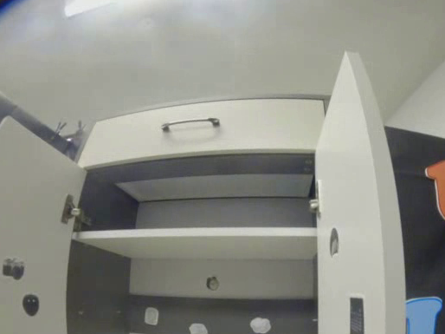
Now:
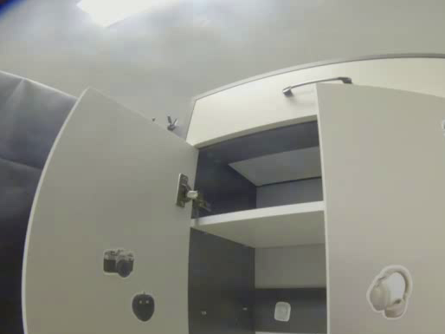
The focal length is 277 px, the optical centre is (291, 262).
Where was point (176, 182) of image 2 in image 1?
[62, 201]
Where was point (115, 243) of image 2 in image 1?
[13, 251]
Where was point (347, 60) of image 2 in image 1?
[234, 98]
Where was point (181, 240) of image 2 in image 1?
[63, 250]
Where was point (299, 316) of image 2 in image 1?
[165, 321]
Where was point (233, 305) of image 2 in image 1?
[110, 308]
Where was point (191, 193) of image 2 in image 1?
[75, 211]
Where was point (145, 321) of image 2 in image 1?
[32, 316]
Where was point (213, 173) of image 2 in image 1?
[98, 192]
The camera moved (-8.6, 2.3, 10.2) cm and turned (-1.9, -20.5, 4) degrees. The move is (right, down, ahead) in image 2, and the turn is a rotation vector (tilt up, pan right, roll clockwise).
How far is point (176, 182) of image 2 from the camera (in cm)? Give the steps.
In image 1: (62, 201)
Lens distortion: too large to triangulate
Depth ~ 39.7 cm
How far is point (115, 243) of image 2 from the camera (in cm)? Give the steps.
In image 1: (13, 251)
Lens distortion: too large to triangulate
Depth ~ 29.0 cm
